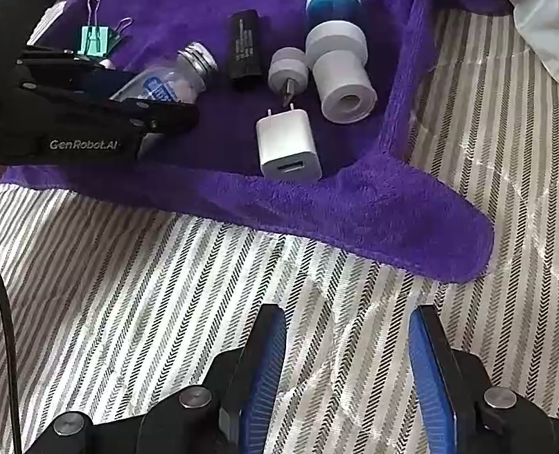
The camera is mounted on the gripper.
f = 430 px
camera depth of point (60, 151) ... 6.3in
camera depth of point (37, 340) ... 8.6in
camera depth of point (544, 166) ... 7.5in
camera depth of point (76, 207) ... 10.1in
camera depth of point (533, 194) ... 7.2in
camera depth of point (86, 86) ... 9.2in
